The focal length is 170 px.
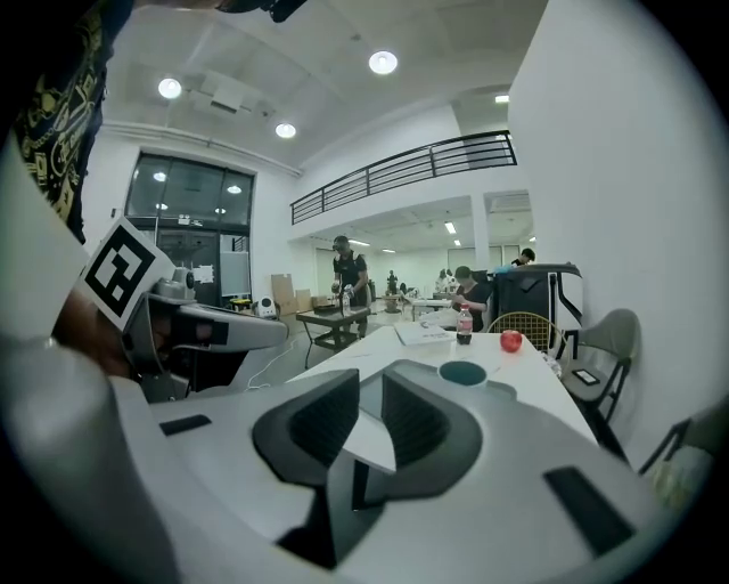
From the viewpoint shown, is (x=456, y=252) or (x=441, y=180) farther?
(x=456, y=252)

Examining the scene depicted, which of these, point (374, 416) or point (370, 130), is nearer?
point (374, 416)

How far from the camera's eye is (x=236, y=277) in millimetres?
4205

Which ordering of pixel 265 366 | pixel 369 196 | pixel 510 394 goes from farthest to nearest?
pixel 369 196
pixel 265 366
pixel 510 394

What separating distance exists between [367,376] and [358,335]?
1.568m

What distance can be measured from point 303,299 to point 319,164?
445.3 centimetres

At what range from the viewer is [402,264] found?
6.454 meters

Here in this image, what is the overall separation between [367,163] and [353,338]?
156.18 inches

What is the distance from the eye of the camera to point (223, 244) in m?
3.849

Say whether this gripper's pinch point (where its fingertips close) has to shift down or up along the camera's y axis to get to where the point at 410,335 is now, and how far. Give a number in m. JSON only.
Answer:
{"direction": "down", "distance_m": 0.124}

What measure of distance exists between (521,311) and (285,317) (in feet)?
16.659

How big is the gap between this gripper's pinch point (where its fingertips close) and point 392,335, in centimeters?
70.1

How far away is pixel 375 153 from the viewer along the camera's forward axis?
11.437ft

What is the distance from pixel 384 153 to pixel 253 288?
492.1 cm

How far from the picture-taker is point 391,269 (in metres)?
6.611

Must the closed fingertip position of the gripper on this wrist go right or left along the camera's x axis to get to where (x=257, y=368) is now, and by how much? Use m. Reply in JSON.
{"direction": "left", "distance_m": 1.324}

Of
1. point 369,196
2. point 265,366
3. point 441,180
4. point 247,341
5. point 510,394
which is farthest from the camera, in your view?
point 369,196

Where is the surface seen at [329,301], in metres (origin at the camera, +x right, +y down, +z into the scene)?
(-1.513, 0.484, 6.610)

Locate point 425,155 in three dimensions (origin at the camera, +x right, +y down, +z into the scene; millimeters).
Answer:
(1127, -2645, 2813)

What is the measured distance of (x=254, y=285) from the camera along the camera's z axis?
14.578 feet

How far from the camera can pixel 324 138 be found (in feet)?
12.605

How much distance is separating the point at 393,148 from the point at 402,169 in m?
0.713

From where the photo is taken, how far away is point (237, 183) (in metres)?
3.924

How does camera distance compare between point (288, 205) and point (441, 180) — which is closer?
point (441, 180)

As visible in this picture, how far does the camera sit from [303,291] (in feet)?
18.997

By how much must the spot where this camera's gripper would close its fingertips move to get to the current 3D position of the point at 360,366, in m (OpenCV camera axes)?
(-0.018, 0.192, 0.410)

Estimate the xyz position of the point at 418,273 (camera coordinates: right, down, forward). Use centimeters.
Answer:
(185.5, -59.7, 620.6)
